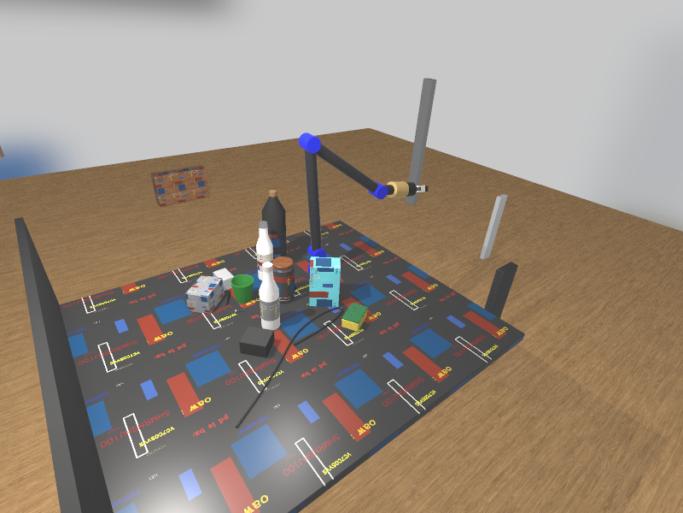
Quick one: depth of the box near (257, 341), in cm? Digits only. 112.0
Estimate the camera's range to the bottle near (269, 299). (Unit: cm) Digits only. 116.4
How far off is the spot at pixel (650, 504) from whoever took this picture, in cm? Digits only. 163.4
I'd like the distance from the camera to the spot at pixel (201, 278). (Unit: cm) Digits only. 132.8
Give the 3D distance separating the box near (257, 341) and the bottle near (269, 299). (Unit: cm) Digits only. 12.8
Along the viewing direction, how far away is the spot at pixel (107, 453), in cm? Digits only. 86.4
